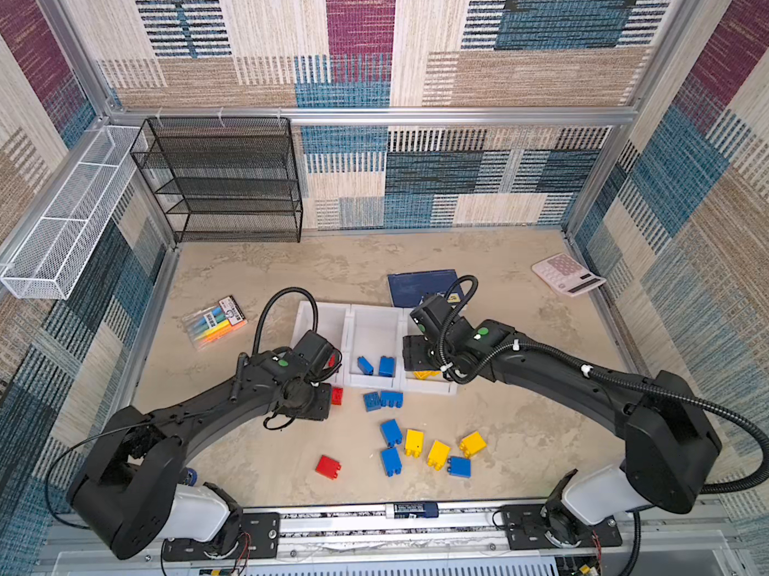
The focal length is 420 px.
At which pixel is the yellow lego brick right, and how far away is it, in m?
(473, 444), 0.828 m
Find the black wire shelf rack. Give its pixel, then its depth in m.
(211, 178), 1.112 m
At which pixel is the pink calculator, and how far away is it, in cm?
(572, 278), 108.8 cm
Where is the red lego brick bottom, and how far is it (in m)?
(330, 467), 0.818 m
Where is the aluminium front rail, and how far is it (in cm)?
(461, 537), 74.8 cm
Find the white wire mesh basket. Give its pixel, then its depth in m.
(47, 261), 0.718 m
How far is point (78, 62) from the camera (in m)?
0.838
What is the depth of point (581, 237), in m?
1.224
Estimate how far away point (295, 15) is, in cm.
80.3
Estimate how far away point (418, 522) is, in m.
0.769
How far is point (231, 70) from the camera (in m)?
0.885
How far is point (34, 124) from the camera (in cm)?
74.5
